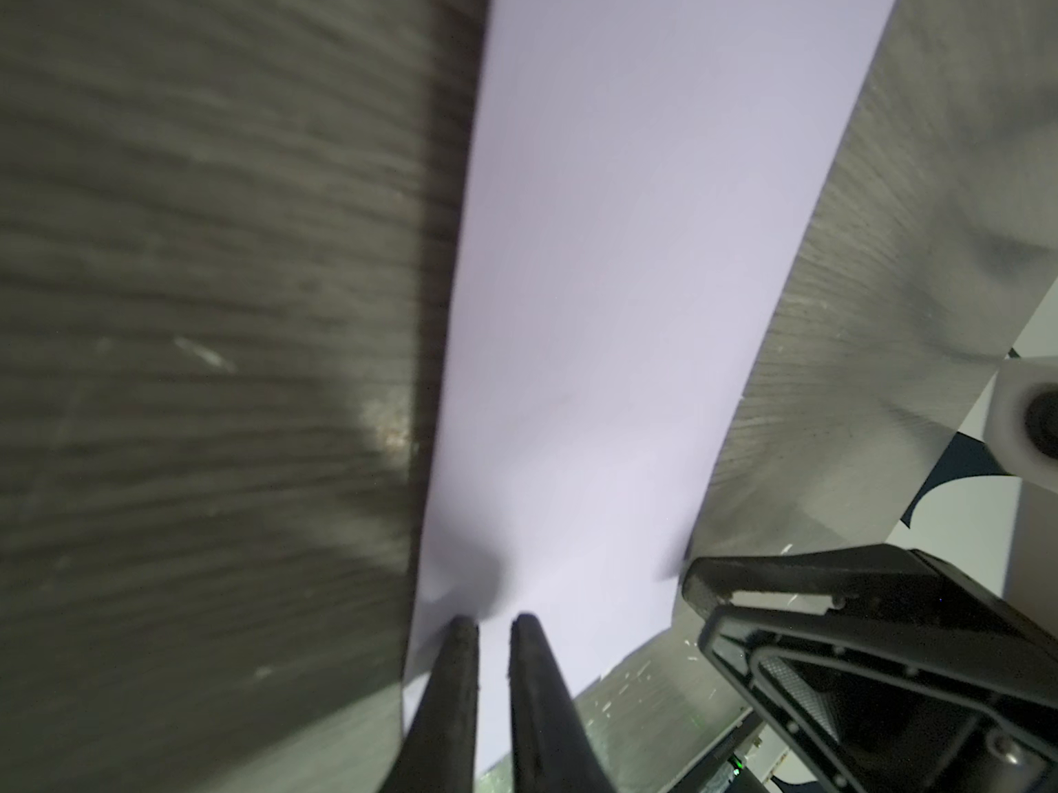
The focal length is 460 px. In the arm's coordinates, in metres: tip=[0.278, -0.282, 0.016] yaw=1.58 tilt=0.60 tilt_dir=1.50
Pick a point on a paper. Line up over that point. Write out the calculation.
Paper: at (668, 101)
Spot straight below the gripper: (471, 627)
Error right in the picture ~ 0.033 m
Error up in the picture ~ 0.091 m
Picture right, in the arm's axes = (cos(yaw), sin(yaw)) = (cos(1.58), sin(1.58)) = (-0.009, 1.000)
Picture up, in the arm's axes = (-sin(yaw), cos(yaw)) = (-1.000, -0.009)
Move = error right * picture right + error up * picture up = 0.033 * (-0.009, 1.000) + 0.091 * (-1.000, -0.009) = (-0.091, 0.032) m
New position = tip + move = (0.278, -0.282) + (-0.091, 0.032) = (0.187, -0.250) m
Length of the move = sqrt((-0.091)**2 + 0.032**2) = 0.096 m
Lined up to begin with (within 0.02 m)? 0.096 >= 0.02, so no
